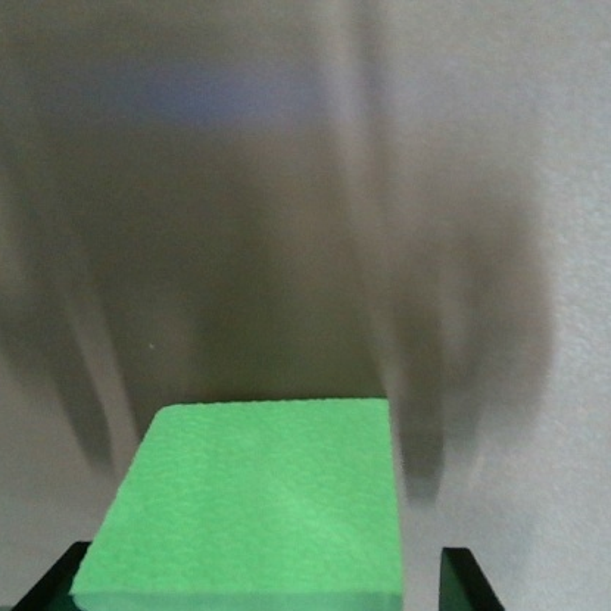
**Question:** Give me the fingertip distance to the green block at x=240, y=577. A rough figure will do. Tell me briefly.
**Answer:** The green block at x=240, y=577 lies roughly 6 centimetres from the fingertips.

